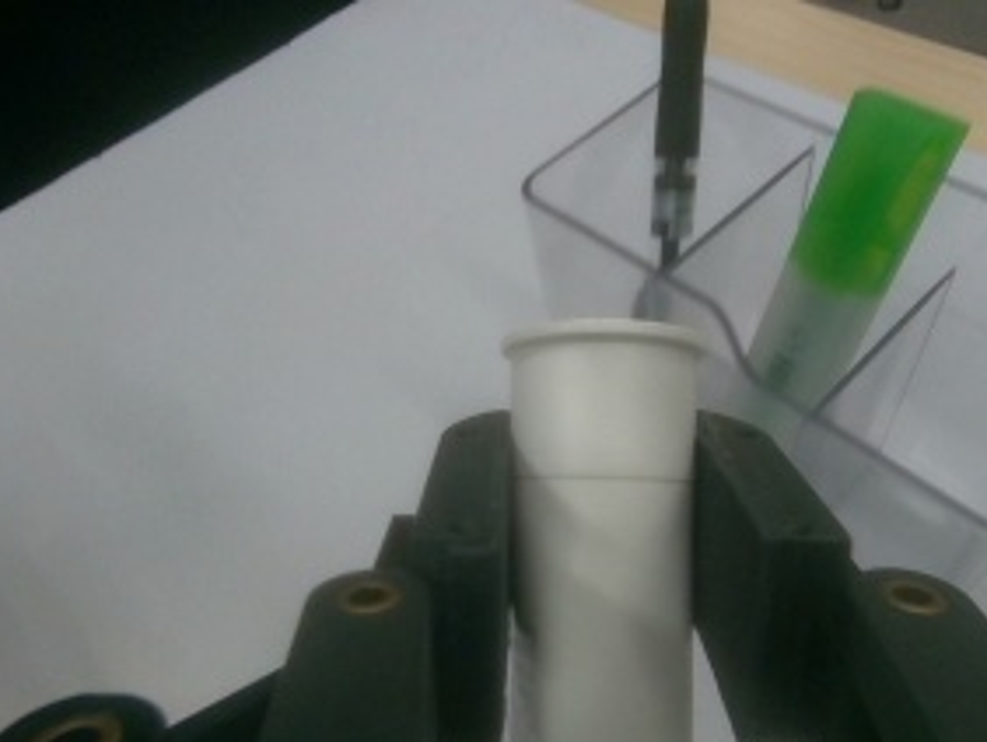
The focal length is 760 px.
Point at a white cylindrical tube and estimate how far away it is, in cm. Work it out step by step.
Position in the image: (603, 579)
Endpoints: (523, 579), (687, 579)
Size in pixels = 687 - 523 = 164 px
Physical size: about 1.7 cm
Distance = focal length * physical size / size in pixels = 760 * 1.7 / 164 = 7.9 cm
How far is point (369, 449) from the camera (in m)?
0.27
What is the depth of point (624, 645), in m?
0.08
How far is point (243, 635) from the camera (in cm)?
23.7
